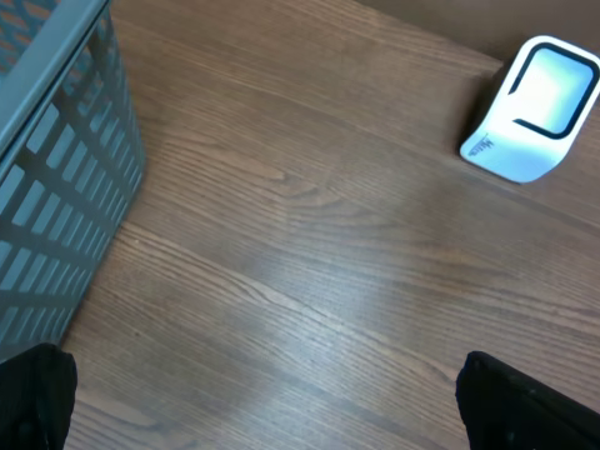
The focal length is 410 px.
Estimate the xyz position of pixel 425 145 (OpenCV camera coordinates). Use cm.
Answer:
(14.5, -9.2, 48.7)

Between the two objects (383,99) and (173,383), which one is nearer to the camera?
(173,383)

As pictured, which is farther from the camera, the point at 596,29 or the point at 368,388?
the point at 596,29

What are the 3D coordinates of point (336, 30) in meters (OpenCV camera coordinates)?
(0.045, -0.242, 0.510)

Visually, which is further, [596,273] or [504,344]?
[596,273]

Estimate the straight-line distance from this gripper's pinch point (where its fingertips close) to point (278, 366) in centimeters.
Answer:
32.8

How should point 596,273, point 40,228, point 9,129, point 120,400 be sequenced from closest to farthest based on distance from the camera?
point 9,129 → point 40,228 → point 120,400 → point 596,273

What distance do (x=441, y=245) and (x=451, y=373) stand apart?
0.434 ft

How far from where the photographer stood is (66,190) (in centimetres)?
24.3

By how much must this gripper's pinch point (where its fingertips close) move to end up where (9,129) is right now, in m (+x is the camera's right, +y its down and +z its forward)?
(-0.103, -0.071, 0.053)

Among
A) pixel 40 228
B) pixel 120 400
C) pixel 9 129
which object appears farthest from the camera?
pixel 120 400

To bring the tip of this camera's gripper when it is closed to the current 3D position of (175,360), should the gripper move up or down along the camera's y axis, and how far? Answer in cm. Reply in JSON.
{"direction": "down", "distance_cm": 10.1}

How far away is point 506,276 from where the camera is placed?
1.511 ft

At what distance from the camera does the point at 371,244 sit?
44.8 centimetres

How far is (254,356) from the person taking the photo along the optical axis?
404 millimetres

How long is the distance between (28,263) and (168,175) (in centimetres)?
22.1

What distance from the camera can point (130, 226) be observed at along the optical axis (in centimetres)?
41.7

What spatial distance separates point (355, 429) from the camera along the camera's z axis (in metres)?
0.401

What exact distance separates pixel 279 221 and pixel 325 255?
6.1cm

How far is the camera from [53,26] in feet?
0.526

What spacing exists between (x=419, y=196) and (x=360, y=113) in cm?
11.9

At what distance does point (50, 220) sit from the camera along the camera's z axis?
0.775 ft

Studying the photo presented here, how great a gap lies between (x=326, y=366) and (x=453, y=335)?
0.137m

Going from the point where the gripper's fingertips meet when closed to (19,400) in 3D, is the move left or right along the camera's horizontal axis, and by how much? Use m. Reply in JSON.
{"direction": "left", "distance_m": 0.045}

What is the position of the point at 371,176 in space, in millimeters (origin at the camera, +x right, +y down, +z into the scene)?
(80, -54, 468)

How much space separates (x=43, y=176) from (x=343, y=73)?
380 millimetres

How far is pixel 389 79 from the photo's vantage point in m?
0.503
